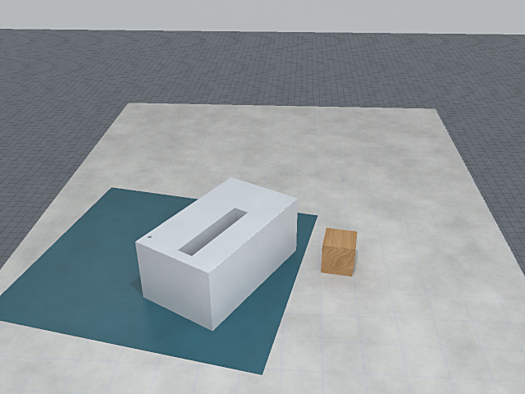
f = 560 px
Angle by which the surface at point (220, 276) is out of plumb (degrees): 0
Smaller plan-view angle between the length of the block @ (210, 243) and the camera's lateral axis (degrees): 57
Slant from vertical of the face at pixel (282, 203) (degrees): 89
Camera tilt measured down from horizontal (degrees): 30
